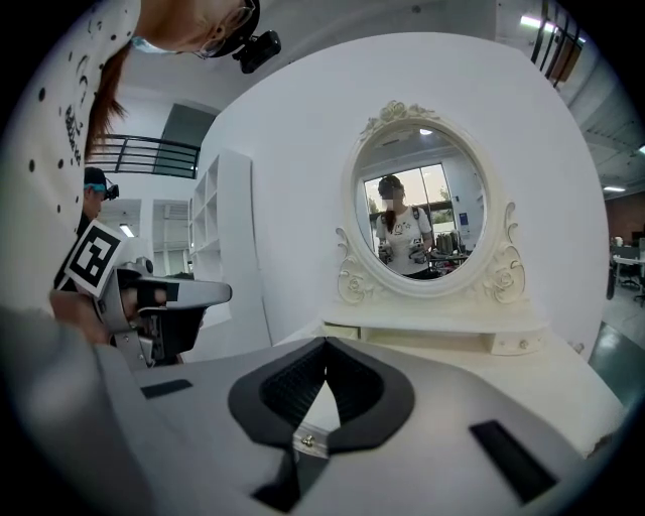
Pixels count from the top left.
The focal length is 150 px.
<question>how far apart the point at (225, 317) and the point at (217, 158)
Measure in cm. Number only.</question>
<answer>108.6</answer>
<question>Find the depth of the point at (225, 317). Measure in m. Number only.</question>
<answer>0.824</answer>
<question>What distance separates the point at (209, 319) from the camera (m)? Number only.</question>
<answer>0.800</answer>
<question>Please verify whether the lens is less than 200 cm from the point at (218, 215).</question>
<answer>Yes.</answer>
